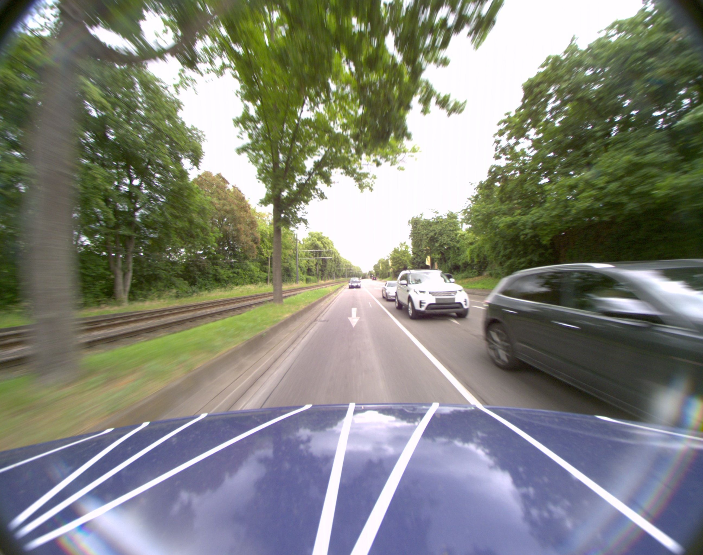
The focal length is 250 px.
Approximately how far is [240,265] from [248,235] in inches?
170

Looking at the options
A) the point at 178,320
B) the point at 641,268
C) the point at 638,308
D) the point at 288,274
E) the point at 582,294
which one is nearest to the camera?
the point at 638,308

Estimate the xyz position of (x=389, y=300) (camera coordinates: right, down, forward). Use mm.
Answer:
(2316, 1242, 15540)

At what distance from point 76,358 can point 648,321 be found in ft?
33.0

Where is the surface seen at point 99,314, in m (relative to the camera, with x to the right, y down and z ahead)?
(-12.66, 1.72, 12.31)

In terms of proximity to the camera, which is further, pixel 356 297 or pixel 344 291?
pixel 344 291

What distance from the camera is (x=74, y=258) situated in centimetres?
1405

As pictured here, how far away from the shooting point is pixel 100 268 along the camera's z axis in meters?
14.6

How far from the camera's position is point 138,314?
1264 centimetres

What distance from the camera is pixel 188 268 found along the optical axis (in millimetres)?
24393

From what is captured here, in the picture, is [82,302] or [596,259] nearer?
[82,302]

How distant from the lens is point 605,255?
15.2 m

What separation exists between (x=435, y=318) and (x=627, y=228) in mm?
14136

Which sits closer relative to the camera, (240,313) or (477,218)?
(240,313)

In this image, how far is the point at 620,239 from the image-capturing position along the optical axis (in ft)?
47.7

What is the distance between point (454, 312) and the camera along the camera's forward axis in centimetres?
827

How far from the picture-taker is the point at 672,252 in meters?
12.0

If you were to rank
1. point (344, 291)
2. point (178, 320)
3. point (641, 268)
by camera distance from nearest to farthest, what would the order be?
point (178, 320) → point (641, 268) → point (344, 291)

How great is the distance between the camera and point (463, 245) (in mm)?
36332

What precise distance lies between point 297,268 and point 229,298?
3628 centimetres

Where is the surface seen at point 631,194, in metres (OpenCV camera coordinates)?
(11.15, -3.44, 9.87)

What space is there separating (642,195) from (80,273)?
26.9 meters

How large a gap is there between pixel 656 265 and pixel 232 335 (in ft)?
65.6
